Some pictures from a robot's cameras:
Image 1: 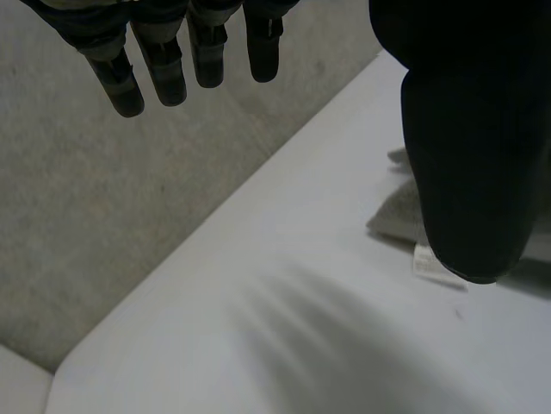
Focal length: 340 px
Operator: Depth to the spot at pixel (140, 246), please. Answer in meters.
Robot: About 0.624 m
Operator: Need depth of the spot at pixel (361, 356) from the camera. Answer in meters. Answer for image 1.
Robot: About 0.245 m
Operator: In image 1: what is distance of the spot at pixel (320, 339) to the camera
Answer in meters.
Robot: About 0.278 m
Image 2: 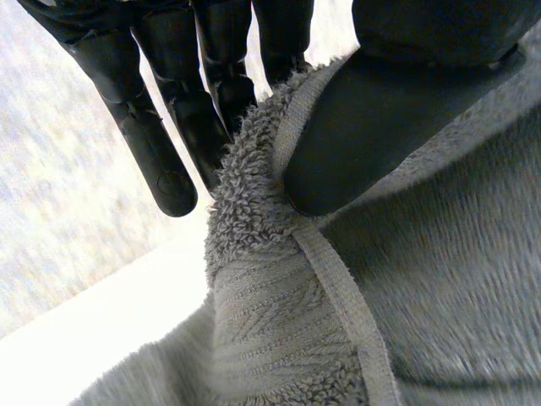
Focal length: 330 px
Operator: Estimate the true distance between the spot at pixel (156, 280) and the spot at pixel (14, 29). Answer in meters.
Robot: About 0.388 m
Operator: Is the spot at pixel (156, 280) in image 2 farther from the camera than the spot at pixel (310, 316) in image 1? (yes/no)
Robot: Yes
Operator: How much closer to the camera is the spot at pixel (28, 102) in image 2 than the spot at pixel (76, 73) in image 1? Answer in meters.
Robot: 0.077 m
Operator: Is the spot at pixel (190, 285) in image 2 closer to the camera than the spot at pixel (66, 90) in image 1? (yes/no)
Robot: Yes
